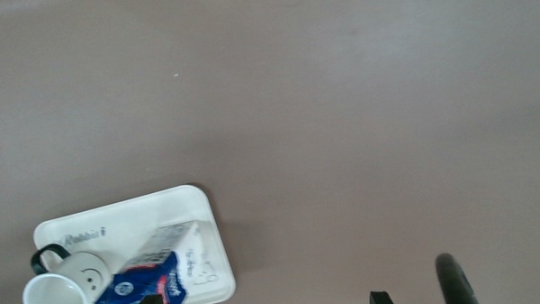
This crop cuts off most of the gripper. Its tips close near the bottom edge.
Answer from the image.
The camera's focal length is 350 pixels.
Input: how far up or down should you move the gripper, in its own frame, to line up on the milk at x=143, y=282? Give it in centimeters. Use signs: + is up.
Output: -10.6
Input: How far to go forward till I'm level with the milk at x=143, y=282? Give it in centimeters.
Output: 25.0
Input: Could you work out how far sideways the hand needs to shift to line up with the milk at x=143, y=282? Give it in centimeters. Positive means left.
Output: 16.6
